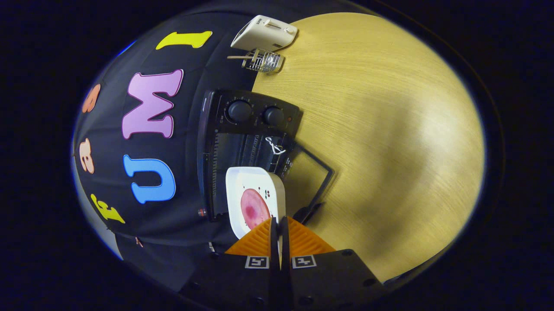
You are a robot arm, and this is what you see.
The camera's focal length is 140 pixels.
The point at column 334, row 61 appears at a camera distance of 7.9 inches.
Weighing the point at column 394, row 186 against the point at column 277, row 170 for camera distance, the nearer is the point at column 394, row 186.
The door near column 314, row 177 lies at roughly 11.3 inches from the camera.
